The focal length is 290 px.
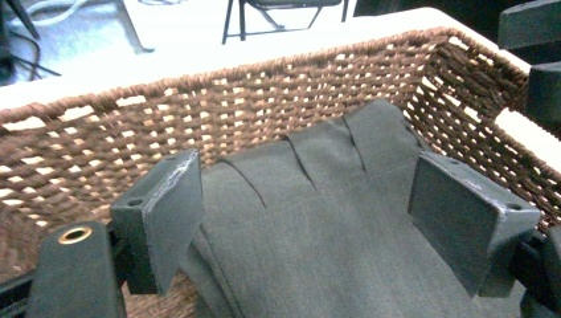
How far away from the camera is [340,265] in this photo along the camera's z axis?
0.621 ft

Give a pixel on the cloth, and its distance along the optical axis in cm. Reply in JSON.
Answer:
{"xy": [323, 264], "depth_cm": 18.8}

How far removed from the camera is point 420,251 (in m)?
0.196

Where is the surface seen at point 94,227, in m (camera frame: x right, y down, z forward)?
(-0.042, 0.015, 0.064)

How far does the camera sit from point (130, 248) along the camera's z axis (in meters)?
0.066

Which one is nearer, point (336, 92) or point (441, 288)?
point (441, 288)

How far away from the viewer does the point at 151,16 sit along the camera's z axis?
5.195 feet

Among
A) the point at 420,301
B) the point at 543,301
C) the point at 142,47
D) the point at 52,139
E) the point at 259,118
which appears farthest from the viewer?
the point at 142,47

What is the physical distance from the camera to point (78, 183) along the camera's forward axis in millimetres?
190

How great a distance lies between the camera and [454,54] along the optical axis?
0.267 meters

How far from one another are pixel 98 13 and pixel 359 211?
6.165 feet

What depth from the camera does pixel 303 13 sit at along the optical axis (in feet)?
5.200

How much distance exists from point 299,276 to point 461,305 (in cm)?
10.2

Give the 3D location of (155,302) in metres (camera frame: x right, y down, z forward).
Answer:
(-0.087, 0.100, 0.199)

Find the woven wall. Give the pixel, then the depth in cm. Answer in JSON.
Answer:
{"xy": [199, 119], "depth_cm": 20.2}

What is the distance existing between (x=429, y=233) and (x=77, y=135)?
0.600 feet

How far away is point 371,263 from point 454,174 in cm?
12.9

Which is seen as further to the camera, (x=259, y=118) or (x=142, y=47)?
(x=142, y=47)

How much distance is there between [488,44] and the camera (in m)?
0.250
